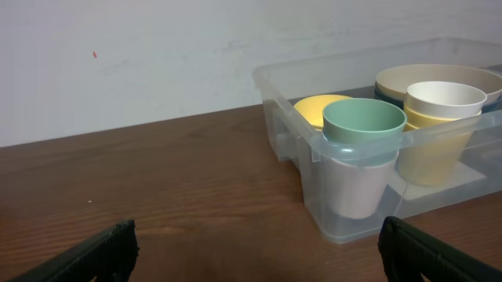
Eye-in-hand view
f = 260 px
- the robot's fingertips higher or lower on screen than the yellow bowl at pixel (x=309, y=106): lower
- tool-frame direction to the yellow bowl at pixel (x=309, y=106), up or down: down
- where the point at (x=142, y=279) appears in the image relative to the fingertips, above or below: below
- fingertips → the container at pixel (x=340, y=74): 417 millimetres
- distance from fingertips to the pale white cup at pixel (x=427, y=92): 314 millimetres
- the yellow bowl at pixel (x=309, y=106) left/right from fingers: right by 94 millimetres
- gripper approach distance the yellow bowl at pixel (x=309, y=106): 338 millimetres
